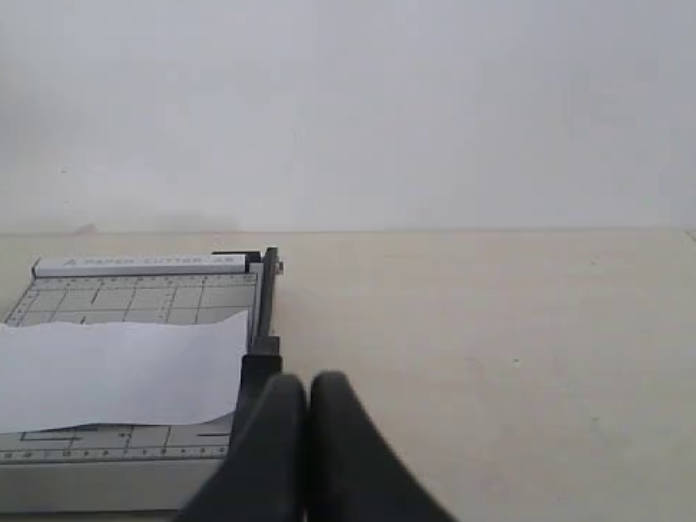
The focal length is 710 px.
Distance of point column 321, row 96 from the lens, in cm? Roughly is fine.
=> Somewhere near 64 cm.
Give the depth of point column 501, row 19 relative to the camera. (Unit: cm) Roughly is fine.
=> Roughly 61 cm from the viewpoint.
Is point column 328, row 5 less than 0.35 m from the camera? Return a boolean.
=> False
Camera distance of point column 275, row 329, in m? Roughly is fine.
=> 0.55 m or so.
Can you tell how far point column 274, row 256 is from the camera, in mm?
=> I'd estimate 567 mm.
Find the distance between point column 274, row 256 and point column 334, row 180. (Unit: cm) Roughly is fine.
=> 14 cm
